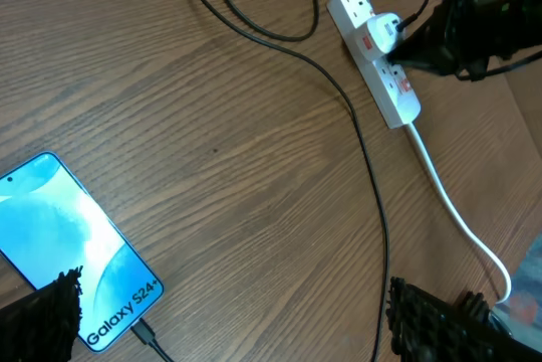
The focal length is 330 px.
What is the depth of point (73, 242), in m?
0.263
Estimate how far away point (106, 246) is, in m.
0.274
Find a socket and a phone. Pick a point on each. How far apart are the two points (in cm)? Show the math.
Socket: at (391, 100), depth ≈ 45.1 cm
Phone: at (34, 212), depth ≈ 25.4 cm
Offset across the image ≈ 39.8 cm
Depth offset = 45.1 - 25.4 = 19.7 cm
Distance = √(offset across the image² + depth offset²) = √(39.8² + 19.7²) = 44.4 cm
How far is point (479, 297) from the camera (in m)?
0.489
